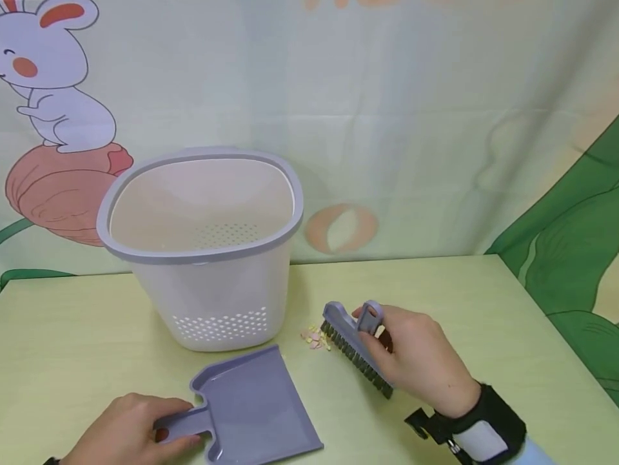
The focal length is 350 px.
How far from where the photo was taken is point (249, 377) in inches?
20.35

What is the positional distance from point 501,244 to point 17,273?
968 millimetres

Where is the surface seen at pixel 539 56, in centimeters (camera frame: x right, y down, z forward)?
(28.9, -24.8, 45.6)

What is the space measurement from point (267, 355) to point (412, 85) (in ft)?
1.607

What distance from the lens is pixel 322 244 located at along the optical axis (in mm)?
693

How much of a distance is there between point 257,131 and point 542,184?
47.9 cm

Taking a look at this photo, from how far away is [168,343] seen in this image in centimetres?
54.6

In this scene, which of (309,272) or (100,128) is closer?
(100,128)

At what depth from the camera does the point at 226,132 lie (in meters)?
0.492

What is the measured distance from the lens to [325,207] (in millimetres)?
634

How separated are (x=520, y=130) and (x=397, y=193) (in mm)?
205

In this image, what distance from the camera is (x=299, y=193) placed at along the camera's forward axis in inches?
17.27

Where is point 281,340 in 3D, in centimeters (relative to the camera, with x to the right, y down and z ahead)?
(-4.8, 20.3, 58.5)

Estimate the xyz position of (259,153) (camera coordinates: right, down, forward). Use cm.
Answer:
(-7.0, -12.4, 48.3)

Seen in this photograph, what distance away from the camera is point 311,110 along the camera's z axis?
0.487 m

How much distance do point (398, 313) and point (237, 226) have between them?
338 mm

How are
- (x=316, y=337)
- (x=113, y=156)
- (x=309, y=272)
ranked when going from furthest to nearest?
1. (x=309, y=272)
2. (x=316, y=337)
3. (x=113, y=156)

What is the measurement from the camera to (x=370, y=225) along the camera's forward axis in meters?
0.675

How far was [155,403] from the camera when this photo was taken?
15.84 inches

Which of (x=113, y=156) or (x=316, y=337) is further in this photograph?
(x=316, y=337)

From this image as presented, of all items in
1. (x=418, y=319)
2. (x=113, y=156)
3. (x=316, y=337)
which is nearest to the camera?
(x=418, y=319)

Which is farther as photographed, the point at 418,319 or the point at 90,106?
the point at 90,106

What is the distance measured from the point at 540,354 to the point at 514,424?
0.290 meters
